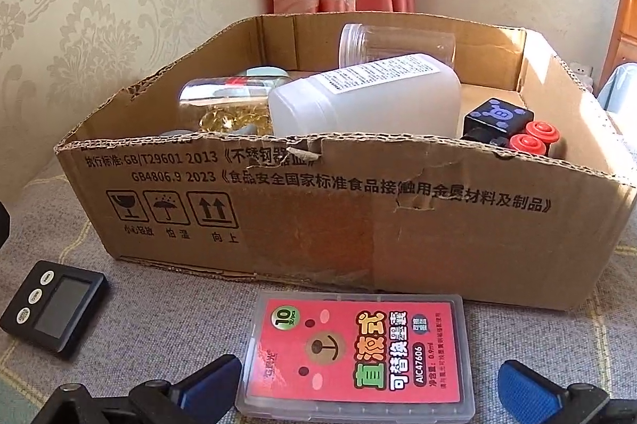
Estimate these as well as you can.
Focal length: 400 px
Would nudging the camera leftward bring the cardboard box at [418, 215] closer to the middle of the view? Format: JSON
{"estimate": "no"}

Because of the cardboard box at [418, 215], which side of the frame is the risky lane, right or left? Format: JSON
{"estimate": "right"}

